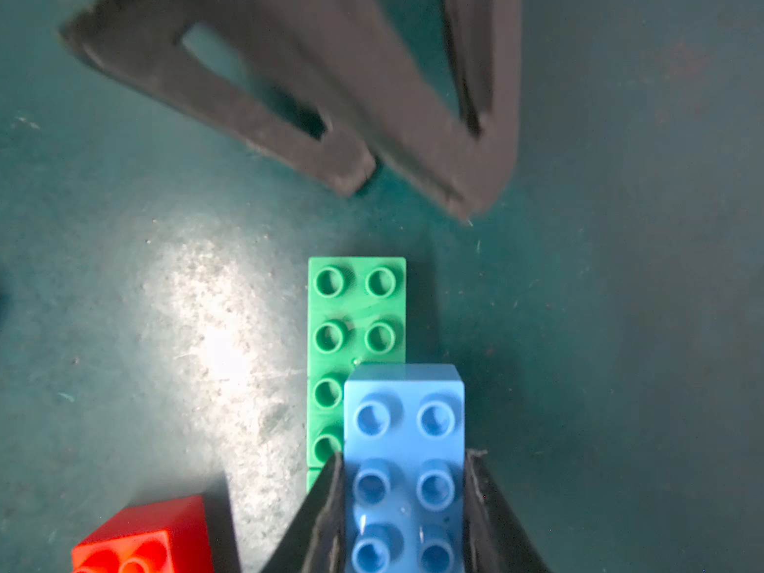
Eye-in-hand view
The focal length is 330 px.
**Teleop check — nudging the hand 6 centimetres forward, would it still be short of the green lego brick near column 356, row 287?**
No.

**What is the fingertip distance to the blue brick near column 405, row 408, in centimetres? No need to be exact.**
3 centimetres.

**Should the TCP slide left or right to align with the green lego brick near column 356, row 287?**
Left.

